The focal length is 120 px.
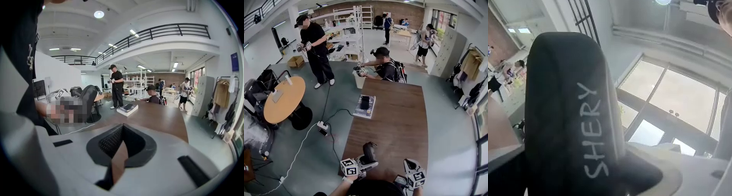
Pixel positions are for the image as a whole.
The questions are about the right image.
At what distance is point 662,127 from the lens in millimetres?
2729

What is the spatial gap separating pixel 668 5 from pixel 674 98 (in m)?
2.614

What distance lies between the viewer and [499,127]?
50.5 cm

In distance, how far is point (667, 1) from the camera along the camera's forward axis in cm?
264.0

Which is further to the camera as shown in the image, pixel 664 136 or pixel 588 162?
pixel 664 136

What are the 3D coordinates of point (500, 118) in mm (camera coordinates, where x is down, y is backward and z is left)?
(174, -601, 757)

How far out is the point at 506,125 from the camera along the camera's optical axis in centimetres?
62.0

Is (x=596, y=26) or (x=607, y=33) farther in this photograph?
(x=607, y=33)

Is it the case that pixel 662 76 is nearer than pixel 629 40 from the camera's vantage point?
Yes

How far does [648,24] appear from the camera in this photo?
4.046 metres

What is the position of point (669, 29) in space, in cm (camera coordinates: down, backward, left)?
(-213.6, -351.5, -206.5)

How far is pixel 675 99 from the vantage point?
3.167 meters

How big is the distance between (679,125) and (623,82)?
6.119ft

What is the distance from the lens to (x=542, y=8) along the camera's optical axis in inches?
69.66

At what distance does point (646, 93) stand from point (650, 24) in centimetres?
266.4

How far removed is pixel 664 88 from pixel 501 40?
26.113 feet

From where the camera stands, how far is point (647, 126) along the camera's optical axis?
2.806 metres
